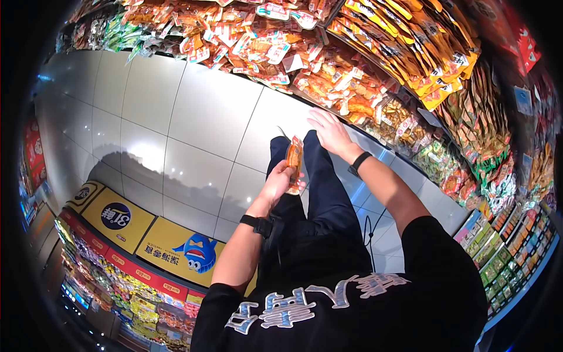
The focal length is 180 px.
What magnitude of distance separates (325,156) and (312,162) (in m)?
0.086

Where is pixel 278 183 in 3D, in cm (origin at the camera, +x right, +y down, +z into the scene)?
(-3.4, 2.1, 41.8)

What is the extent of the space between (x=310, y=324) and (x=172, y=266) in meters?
1.545

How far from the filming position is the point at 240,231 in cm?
36.1

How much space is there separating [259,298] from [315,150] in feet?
2.721

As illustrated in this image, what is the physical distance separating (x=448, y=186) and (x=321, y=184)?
762 mm

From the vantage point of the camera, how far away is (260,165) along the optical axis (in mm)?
1258

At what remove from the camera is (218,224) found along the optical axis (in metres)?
1.575

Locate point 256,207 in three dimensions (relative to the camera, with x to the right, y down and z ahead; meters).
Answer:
(-0.082, 0.073, 0.393)

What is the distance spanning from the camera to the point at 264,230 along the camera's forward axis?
0.383 m

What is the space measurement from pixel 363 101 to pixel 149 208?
81.82 inches

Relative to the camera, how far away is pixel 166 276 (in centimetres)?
105.9

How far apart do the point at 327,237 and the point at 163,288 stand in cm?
144.4

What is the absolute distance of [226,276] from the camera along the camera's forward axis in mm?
299

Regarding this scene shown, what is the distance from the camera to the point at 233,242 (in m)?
0.345

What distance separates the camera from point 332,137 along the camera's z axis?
49.0 cm

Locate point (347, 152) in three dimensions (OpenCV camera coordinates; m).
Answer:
(0.148, -0.062, 0.479)

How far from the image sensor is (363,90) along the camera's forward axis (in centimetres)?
49.3
